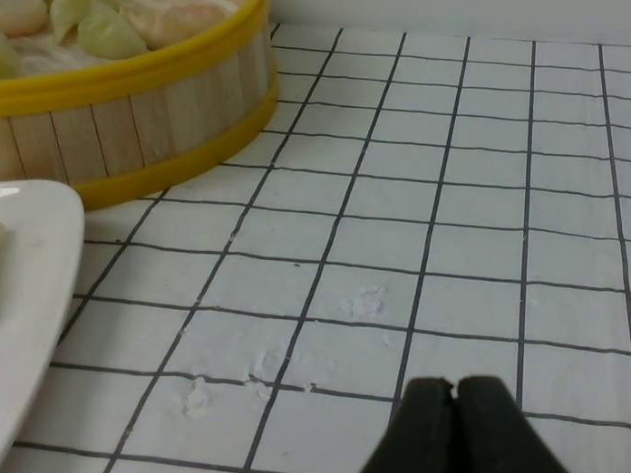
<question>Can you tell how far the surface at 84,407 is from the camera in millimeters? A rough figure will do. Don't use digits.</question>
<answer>Three hundred twenty-eight millimetres.</answer>
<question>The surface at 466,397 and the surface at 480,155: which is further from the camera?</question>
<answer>The surface at 480,155.</answer>
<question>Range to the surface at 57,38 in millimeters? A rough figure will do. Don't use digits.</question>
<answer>Five hundred twenty-four millimetres.</answer>
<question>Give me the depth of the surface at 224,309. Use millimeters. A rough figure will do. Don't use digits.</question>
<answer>Three hundred sixty-six millimetres.</answer>
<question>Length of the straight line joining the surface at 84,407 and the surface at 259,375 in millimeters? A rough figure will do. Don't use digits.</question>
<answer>Sixty-five millimetres.</answer>
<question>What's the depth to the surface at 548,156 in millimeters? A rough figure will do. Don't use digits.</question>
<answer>Four hundred fifty-two millimetres.</answer>
